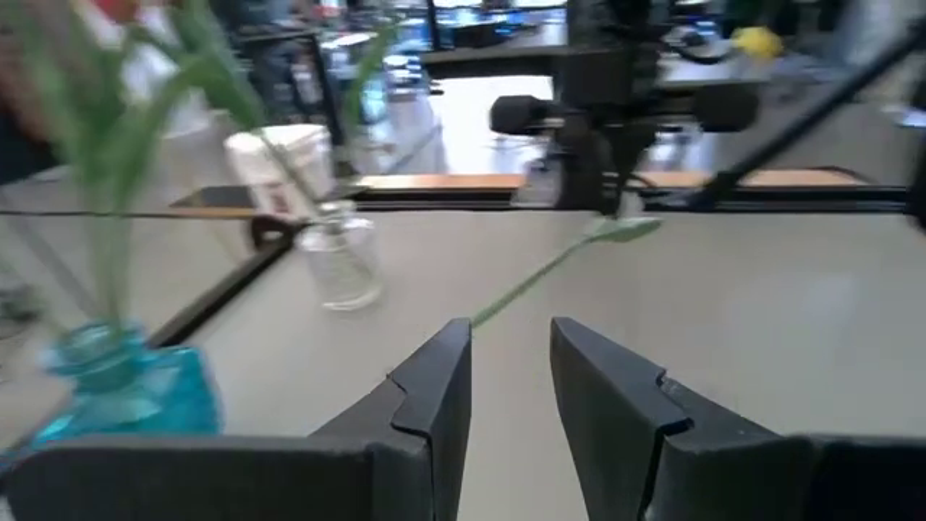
How far is the blue vase displaced sideways from the gripper fingers?
A: 18.8 cm right
B: 18.8 cm left
Answer:
B
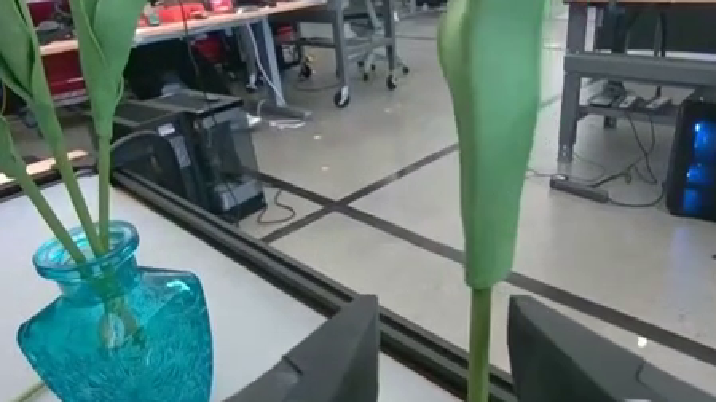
How far is the stem @ x=479, y=294 displaced sideways from the gripper fingers? Answer in centimeters.
Answer:
0.6 cm right
